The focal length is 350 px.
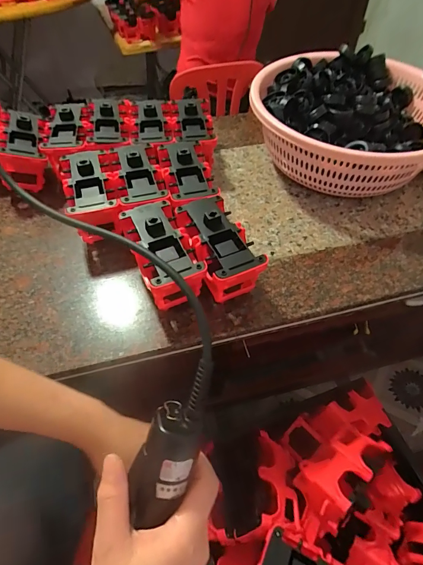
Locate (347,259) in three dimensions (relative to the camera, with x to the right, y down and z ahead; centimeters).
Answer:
(23.3, -4.0, 58.8)

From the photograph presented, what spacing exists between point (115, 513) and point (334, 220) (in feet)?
1.909

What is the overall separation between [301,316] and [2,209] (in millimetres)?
573

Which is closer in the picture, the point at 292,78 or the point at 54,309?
the point at 54,309

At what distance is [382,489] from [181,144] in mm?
752

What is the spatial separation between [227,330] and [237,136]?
0.540 metres

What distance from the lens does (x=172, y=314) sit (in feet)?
1.690

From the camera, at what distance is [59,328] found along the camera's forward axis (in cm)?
49.6

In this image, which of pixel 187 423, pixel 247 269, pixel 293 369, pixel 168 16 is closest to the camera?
pixel 187 423

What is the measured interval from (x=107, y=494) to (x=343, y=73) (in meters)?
0.832

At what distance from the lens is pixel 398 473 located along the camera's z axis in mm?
706

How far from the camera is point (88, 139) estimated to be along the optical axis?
0.619 metres

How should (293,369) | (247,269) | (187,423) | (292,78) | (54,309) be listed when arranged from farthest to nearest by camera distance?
(293,369) > (292,78) > (54,309) > (247,269) > (187,423)

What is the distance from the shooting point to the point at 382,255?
597 mm

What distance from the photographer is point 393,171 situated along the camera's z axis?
1.924ft

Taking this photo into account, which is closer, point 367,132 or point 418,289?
point 418,289

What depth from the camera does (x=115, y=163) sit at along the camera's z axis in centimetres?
59.6

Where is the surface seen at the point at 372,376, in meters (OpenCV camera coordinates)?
(0.548, 0.319, 1.180)

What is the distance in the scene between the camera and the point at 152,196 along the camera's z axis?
53.8 centimetres

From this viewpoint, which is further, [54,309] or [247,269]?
[54,309]

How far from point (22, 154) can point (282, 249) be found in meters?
0.482

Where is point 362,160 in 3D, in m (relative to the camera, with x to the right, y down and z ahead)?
(0.242, -0.196, 0.551)

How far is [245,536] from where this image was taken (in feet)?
1.752
